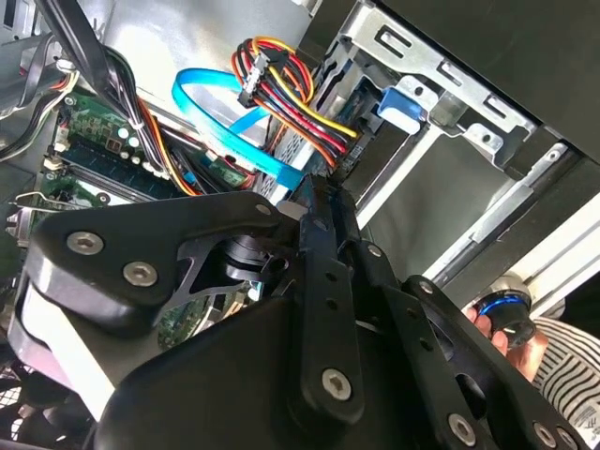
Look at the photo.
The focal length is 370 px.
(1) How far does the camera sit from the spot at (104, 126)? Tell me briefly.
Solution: The depth of the spot at (104, 126) is 28.8 cm.
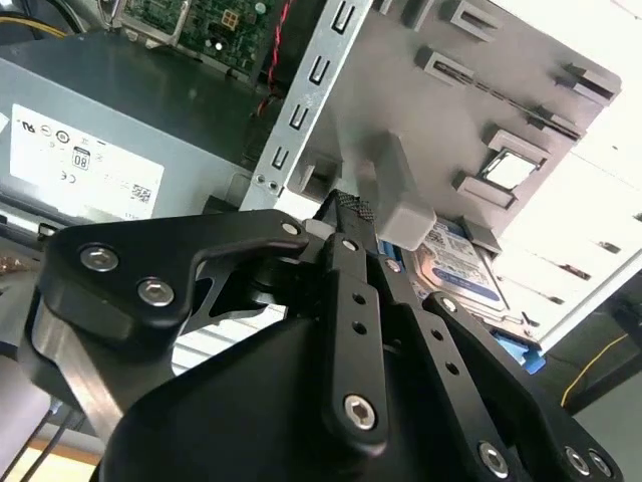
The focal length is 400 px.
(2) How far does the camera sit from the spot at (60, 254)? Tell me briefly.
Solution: The depth of the spot at (60, 254) is 6.9 cm.
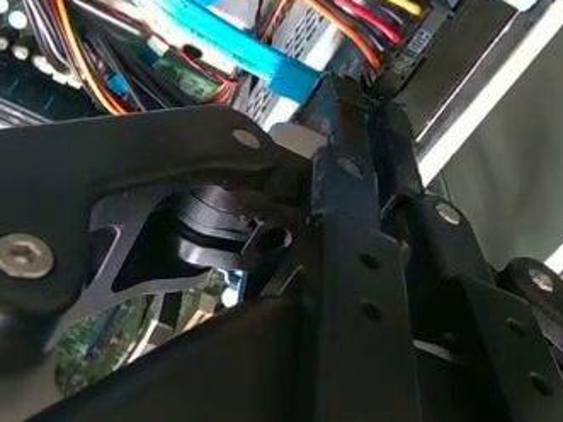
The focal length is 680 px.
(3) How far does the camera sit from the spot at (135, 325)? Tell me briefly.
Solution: The depth of the spot at (135, 325) is 33.6 cm.
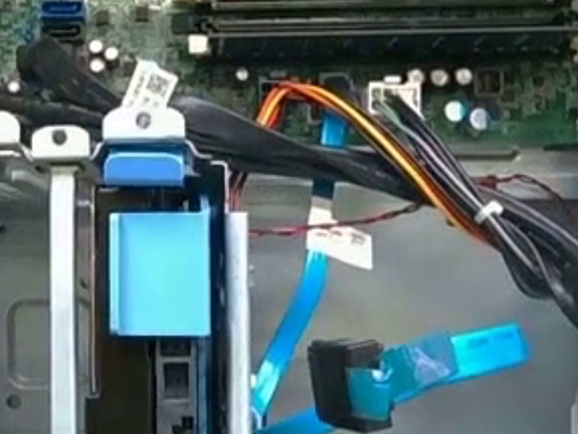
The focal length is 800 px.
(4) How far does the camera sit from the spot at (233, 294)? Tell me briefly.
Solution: The depth of the spot at (233, 294) is 17.8 cm.
